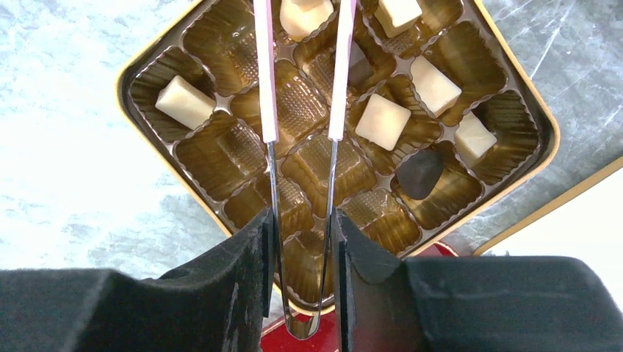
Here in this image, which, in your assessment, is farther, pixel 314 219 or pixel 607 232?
pixel 607 232

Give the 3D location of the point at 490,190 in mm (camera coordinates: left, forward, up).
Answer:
(-98, 179, -9)

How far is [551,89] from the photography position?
0.216 metres

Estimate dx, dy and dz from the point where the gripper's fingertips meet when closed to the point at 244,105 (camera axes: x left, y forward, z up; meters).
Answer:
(0.034, 0.026, 0.057)

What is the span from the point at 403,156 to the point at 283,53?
8.9cm

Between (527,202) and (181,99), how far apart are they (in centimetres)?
25.0

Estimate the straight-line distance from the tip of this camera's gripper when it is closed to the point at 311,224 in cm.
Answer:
6.3

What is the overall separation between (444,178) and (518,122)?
52 millimetres

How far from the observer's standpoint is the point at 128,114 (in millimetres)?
174

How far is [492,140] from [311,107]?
116 mm

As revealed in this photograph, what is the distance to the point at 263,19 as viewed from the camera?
12.4 centimetres

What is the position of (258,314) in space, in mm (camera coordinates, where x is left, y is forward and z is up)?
(19, 100, -44)

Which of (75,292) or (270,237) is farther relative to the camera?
(270,237)

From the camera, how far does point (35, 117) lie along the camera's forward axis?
23.1cm

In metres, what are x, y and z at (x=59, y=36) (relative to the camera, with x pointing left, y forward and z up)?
(0.178, 0.217, 0.096)

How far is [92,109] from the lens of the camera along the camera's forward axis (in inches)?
8.98

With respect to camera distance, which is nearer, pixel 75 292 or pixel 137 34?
pixel 75 292

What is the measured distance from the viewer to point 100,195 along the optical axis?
0.243 meters

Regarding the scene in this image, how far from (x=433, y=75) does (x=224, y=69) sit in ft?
0.403

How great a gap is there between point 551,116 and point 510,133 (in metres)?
0.027

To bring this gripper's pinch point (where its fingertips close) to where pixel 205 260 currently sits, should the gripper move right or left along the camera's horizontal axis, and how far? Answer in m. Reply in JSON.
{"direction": "left", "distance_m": 0.025}

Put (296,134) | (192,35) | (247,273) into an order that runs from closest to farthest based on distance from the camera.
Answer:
1. (247,273)
2. (192,35)
3. (296,134)

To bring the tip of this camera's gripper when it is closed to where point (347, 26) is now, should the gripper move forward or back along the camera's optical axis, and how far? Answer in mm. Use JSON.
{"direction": "back", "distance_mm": 23}

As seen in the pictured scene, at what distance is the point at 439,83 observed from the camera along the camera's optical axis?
0.182m

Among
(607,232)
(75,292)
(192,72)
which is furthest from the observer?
(607,232)

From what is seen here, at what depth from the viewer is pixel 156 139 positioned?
0.586ft

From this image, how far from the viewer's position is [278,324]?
25.2 centimetres
